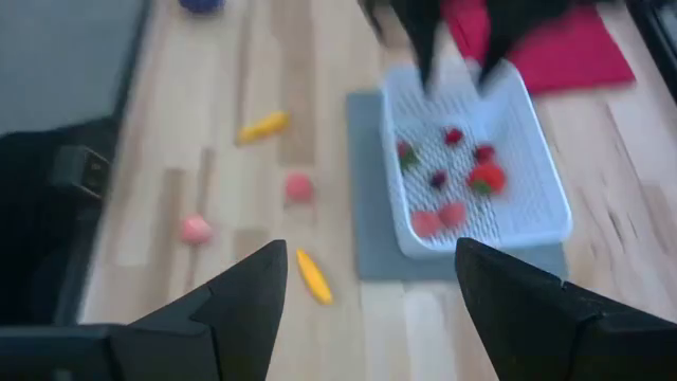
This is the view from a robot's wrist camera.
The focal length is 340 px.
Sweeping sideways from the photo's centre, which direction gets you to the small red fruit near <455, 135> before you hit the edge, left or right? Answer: right
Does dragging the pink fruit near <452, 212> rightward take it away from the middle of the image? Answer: yes
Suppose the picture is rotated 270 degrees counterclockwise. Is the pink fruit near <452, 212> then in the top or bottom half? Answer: bottom
